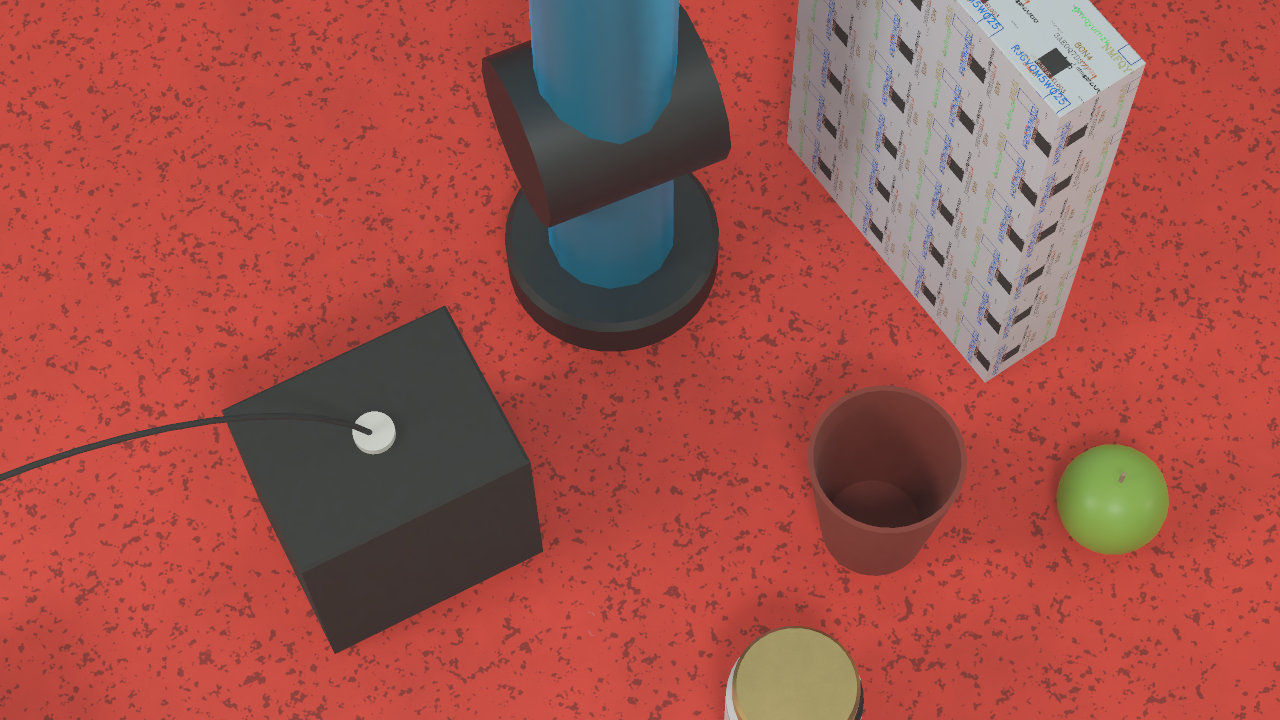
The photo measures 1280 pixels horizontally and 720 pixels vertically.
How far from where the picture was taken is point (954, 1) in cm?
118.8

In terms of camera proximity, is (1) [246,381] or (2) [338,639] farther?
(1) [246,381]

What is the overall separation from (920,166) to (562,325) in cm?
23.1

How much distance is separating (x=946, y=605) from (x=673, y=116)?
322 mm

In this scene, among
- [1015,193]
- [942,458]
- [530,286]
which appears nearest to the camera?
[1015,193]

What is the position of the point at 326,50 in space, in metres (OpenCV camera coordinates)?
(-0.194, -0.192, 1.537)

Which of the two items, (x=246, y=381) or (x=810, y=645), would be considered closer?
(x=810, y=645)

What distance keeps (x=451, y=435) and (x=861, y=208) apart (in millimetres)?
315

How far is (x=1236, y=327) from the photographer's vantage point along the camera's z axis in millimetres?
1451

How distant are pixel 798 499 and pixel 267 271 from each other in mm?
344

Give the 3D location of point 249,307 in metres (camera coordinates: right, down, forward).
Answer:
(-0.230, -0.031, 1.465)

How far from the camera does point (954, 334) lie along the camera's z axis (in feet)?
4.716

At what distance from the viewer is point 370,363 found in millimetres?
1297

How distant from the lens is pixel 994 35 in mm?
1176

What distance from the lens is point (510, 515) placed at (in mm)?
1325

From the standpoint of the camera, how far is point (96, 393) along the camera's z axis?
56.82 inches

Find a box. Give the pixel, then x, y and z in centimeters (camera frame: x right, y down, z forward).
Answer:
(966,149), at (16.7, -10.8, 127.4)

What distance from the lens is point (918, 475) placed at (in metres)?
1.382
